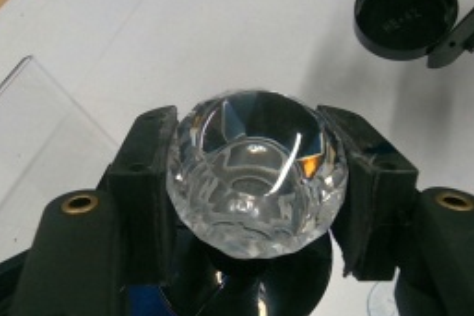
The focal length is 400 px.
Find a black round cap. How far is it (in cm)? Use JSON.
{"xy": [404, 4], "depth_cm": 22.2}
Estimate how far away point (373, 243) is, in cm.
8.5
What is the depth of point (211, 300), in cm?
10.3
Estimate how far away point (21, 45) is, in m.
0.381
